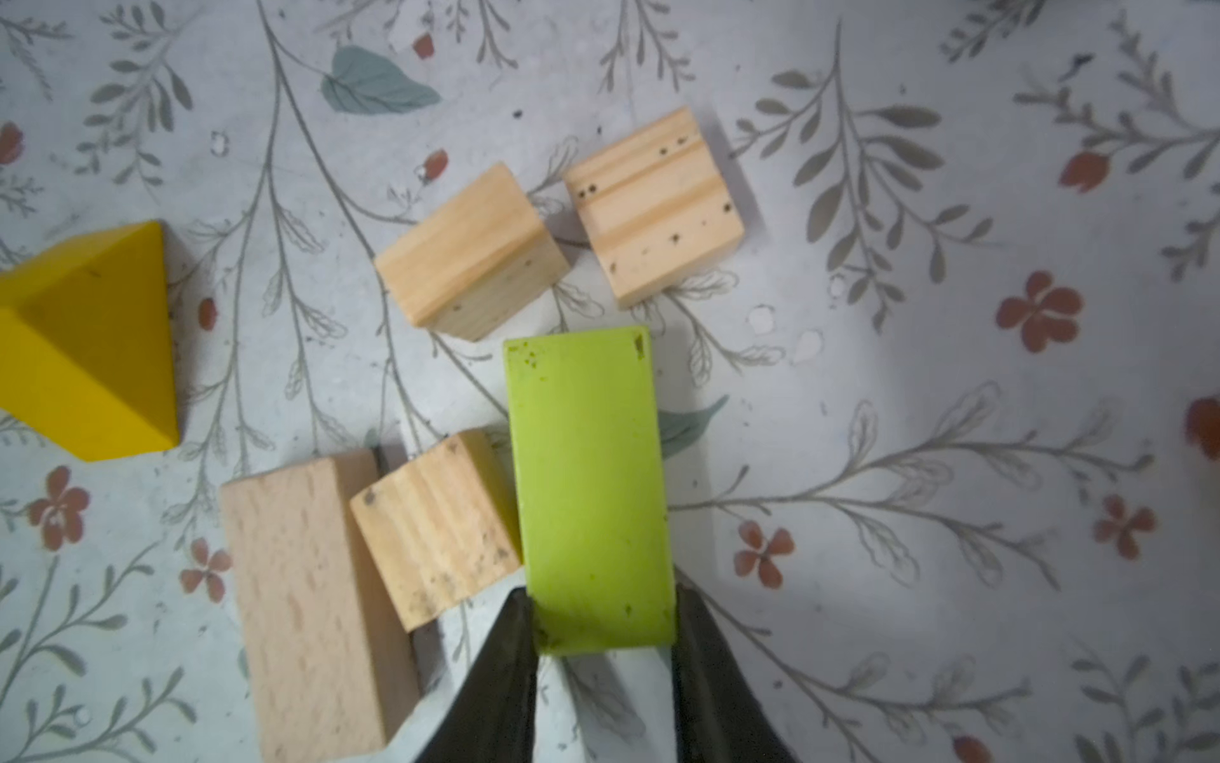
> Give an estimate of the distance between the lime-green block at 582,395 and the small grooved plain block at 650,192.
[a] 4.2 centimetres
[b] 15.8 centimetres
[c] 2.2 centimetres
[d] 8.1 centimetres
a
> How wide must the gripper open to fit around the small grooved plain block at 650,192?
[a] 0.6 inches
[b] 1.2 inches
b
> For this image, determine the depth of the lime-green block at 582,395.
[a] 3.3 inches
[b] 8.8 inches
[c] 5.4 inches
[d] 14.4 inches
a
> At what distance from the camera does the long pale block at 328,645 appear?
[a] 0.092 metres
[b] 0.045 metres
a
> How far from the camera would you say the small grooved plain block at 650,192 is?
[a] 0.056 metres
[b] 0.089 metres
b
